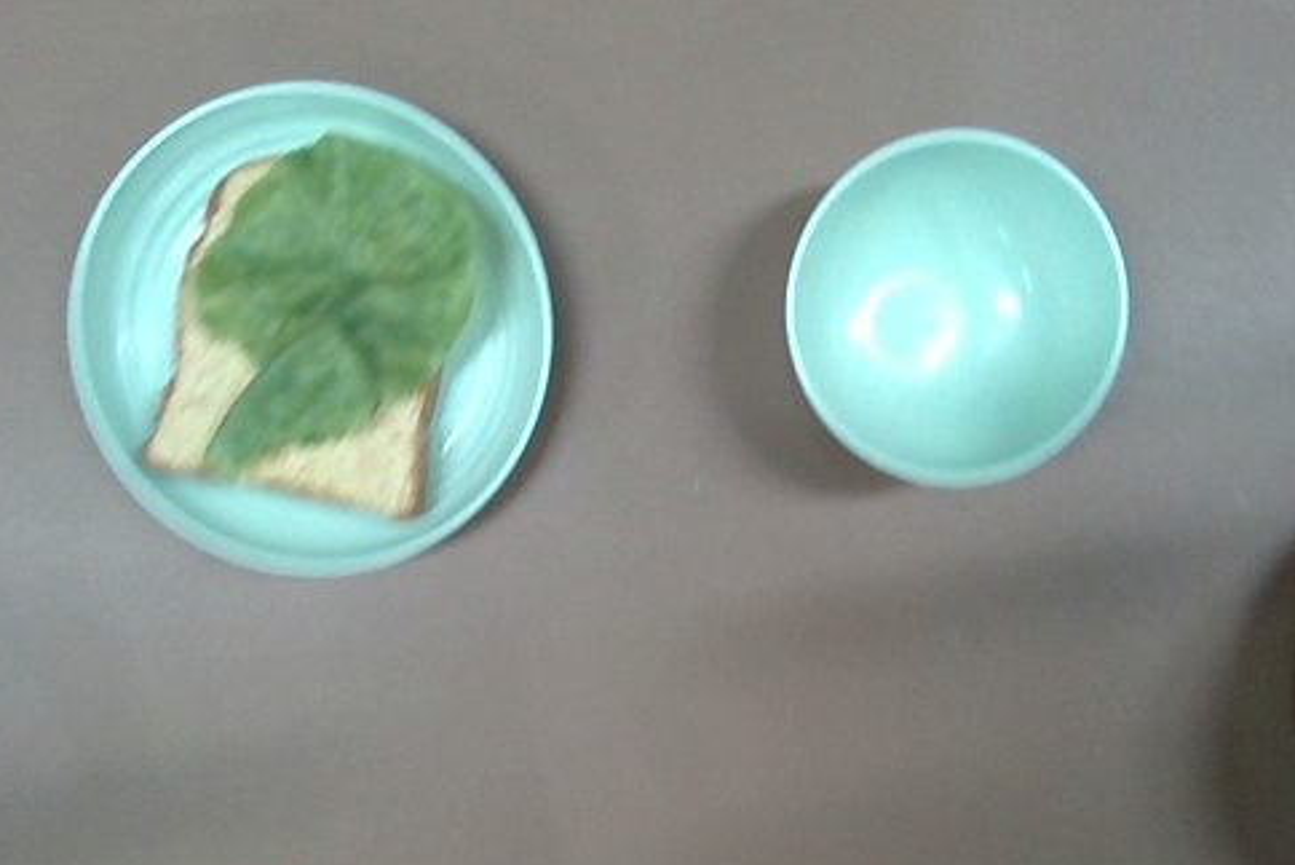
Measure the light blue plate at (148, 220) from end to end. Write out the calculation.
Real size ≈ 20.3 cm
Edges: (311, 84), (311, 574)
Apparent size = 574 - 84 = 490 px
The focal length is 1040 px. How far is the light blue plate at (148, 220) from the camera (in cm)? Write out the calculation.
Depth = focal length * real size / apparent size = 1040 * 20.3 / 490 = 43.1 cm
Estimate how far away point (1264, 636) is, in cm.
47.5
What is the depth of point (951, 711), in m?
0.475
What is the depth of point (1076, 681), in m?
0.475
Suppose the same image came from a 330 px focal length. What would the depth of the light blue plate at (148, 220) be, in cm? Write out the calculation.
Depth = focal length * real size / apparent size = 330 * 20.3 / 490 = 13.7 cm
